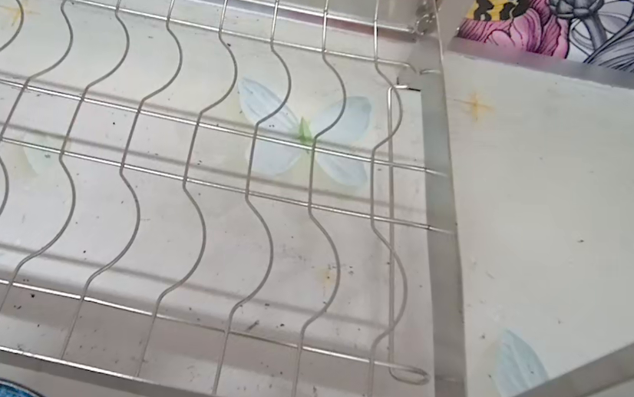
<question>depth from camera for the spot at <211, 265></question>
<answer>12.5 inches</answer>
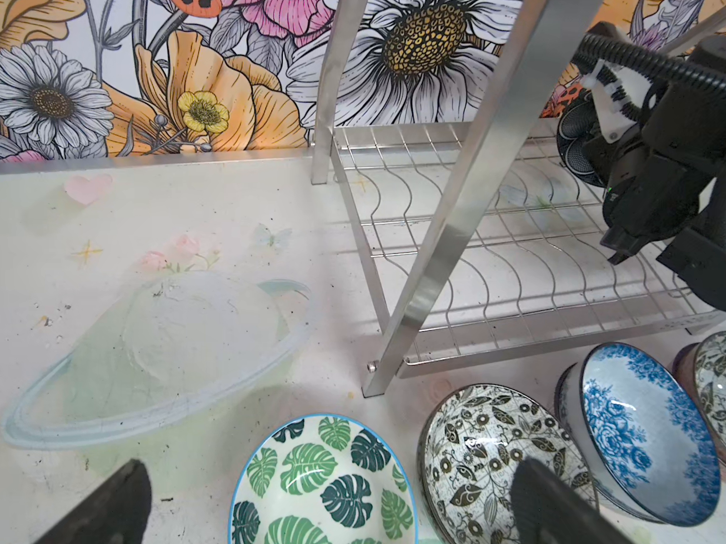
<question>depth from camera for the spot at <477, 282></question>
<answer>17.3 inches</answer>
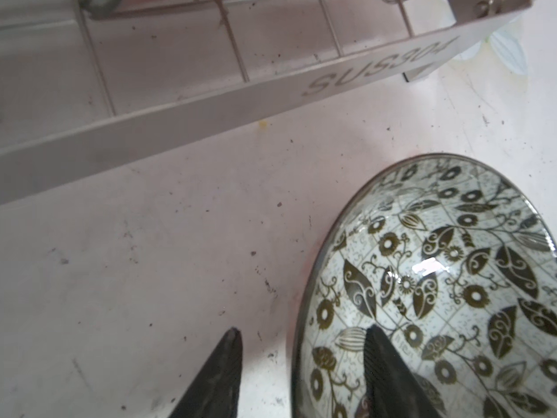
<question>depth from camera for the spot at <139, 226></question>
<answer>4.7 inches</answer>
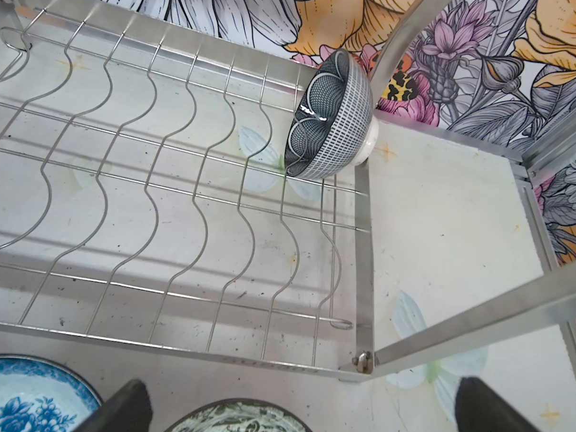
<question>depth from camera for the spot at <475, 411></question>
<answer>3.1 inches</answer>
